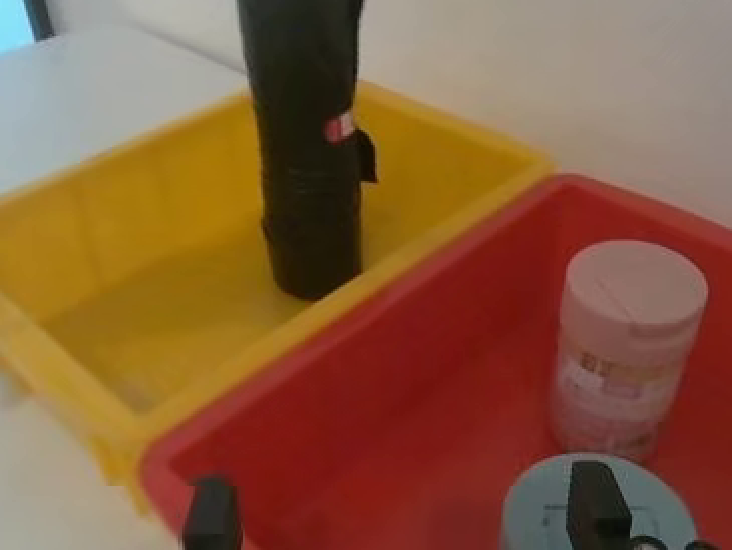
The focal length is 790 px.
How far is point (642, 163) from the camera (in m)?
0.412
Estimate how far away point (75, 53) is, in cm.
64.4
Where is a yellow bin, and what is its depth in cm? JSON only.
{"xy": [113, 284], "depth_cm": 40.6}
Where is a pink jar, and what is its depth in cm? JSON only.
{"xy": [634, 300], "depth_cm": 26.9}
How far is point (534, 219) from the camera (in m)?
0.342
